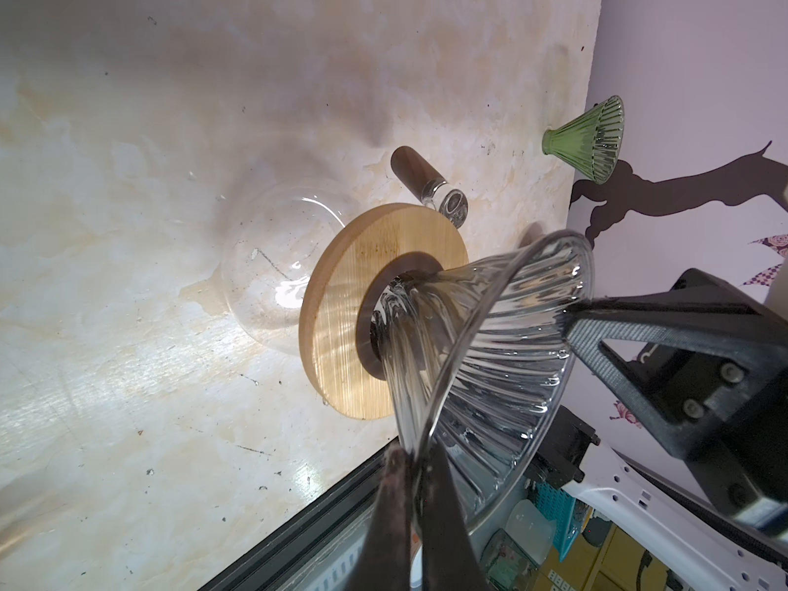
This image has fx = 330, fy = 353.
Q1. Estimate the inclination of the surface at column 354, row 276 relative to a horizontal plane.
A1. 8°

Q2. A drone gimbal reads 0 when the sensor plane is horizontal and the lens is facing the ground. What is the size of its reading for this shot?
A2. 46°

